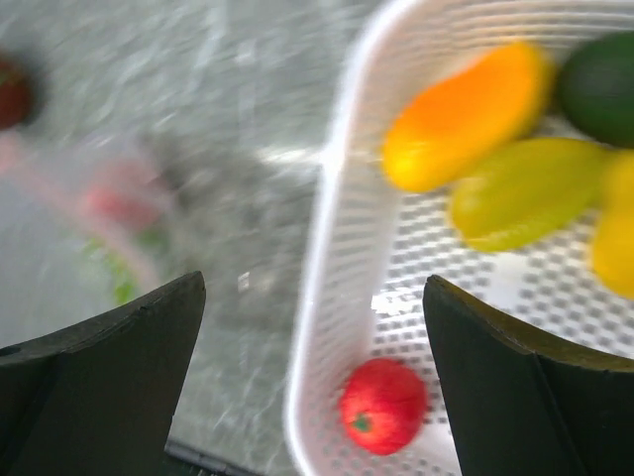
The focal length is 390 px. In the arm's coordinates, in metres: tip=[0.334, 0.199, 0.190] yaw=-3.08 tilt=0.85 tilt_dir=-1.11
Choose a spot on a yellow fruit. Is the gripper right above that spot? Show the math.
Yellow fruit: at (487, 104)
Where the gripper would land: (411, 237)
Offset right in the image ≈ 0.055 m
Offset up in the image ≈ 0.087 m
Image right, in the arm's axes = (cos(yaw), sin(yaw)) = (cos(-3.08), sin(-3.08)) = (-0.998, -0.062)
Image up, in the arm's axes = (-sin(yaw), cos(yaw)) = (0.062, -0.998)
Move = offset right × image right + offset up × image up = 0.055 × (-0.998, -0.062) + 0.087 × (0.062, -0.998) = (-0.049, -0.090) m
New position = tip + move = (0.334, 0.199) + (-0.049, -0.090) = (0.285, 0.109) m
Length of the move = √((-0.049)² + (-0.090)²) = 0.102 m
Lined up (within 0.02 m)? 0.102 ≥ 0.02, so no
